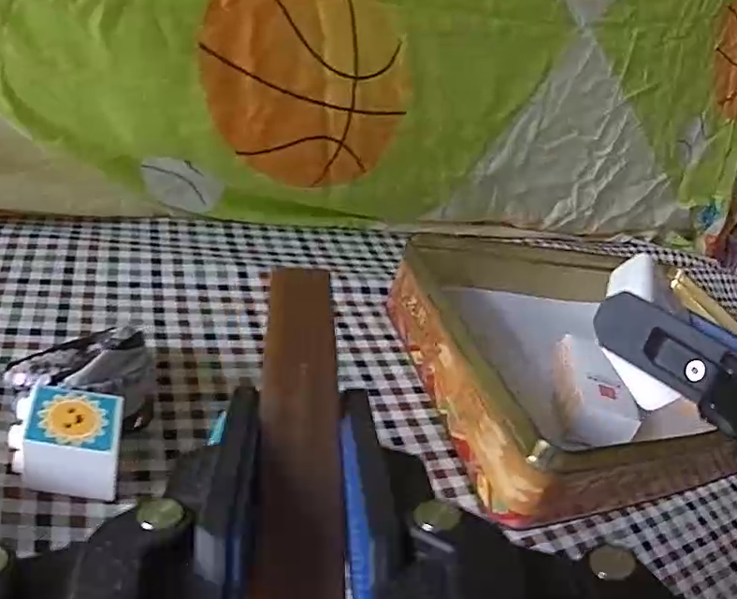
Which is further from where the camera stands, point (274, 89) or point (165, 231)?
point (165, 231)

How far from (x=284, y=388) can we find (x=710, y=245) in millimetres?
770

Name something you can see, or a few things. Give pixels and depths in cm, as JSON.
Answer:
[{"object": "flat brown amber comb", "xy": [302, 456], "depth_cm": 10.5}]

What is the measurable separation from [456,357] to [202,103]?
21.0cm

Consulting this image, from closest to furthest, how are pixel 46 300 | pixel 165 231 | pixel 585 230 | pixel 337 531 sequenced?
pixel 337 531 < pixel 46 300 < pixel 165 231 < pixel 585 230

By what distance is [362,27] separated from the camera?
34.1 centimetres

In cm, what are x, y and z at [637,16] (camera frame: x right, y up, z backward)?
(25.8, 25.3, -44.2)

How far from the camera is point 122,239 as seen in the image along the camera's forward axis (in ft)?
1.19

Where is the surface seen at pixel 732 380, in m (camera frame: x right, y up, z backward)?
(0.094, -0.022, -0.125)

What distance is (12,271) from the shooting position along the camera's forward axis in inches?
11.86

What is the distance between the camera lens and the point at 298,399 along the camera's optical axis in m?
0.11

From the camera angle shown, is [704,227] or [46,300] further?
[704,227]

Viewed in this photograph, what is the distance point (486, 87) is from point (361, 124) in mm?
110

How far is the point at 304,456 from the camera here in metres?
0.10

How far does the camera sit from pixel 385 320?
37.2cm

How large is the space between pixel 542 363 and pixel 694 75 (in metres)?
0.41

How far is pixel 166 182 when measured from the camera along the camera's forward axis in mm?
368

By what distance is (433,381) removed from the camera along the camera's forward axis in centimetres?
31.6
